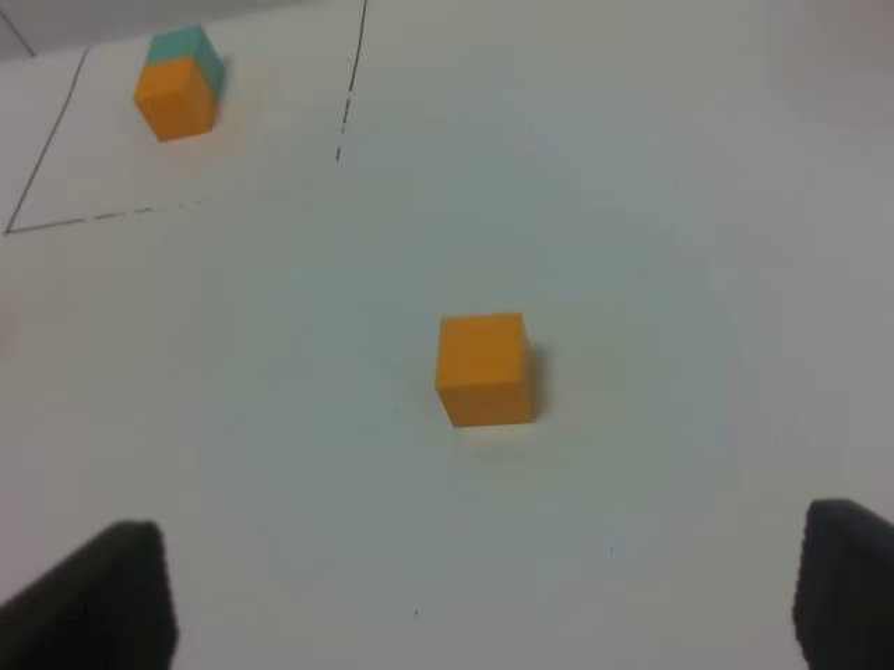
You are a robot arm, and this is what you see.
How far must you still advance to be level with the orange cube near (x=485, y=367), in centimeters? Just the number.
24.4
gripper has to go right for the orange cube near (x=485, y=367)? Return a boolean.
True
